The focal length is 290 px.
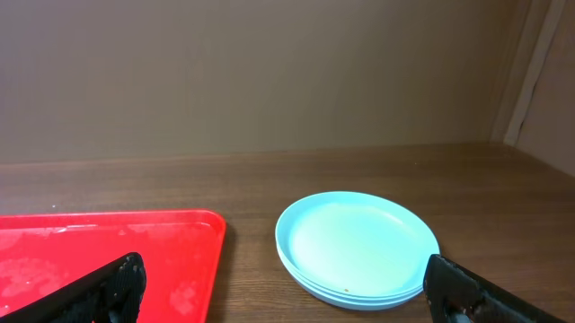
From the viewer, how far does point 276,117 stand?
23.86 inches

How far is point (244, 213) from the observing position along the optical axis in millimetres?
431

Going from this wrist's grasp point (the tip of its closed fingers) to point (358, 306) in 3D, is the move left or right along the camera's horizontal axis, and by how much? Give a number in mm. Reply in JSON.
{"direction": "right", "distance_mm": 69}

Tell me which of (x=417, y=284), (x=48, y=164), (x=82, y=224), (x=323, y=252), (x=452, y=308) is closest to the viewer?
(x=452, y=308)

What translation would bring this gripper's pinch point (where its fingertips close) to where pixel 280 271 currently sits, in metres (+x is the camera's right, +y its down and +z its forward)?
(-0.004, 0.091, 0.233)

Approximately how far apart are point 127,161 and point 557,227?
73.4 centimetres

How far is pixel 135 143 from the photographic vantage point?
0.61 metres

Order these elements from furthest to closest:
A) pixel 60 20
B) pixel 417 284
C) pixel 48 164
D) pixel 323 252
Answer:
pixel 48 164 → pixel 60 20 → pixel 323 252 → pixel 417 284

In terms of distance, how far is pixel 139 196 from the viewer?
47.8cm

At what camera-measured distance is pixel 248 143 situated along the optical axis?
0.63 metres

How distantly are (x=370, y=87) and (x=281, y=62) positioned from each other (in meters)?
0.19

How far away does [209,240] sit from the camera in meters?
0.38

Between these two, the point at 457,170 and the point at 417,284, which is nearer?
the point at 417,284

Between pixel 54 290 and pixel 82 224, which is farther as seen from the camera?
pixel 82 224

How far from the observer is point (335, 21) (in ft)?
1.75

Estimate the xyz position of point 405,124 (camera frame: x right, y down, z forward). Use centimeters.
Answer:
(26.2, -7.8, 63.1)

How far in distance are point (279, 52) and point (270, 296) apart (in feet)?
1.40

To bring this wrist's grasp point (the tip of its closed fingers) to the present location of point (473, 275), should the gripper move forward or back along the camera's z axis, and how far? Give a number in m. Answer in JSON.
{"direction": "back", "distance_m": 0.020}

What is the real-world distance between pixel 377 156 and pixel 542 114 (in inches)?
12.84

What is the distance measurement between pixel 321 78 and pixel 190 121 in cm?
28.0

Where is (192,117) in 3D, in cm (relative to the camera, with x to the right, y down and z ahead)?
(-18.9, -8.7, 59.6)

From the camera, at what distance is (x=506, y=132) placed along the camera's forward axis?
25.35 inches

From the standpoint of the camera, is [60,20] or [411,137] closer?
[60,20]

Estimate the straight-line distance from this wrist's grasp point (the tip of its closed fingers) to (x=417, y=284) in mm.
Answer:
239

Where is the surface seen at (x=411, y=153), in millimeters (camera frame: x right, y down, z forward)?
(265, -14, 607)

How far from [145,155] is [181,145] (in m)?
0.08

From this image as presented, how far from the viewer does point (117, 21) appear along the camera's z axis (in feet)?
1.67
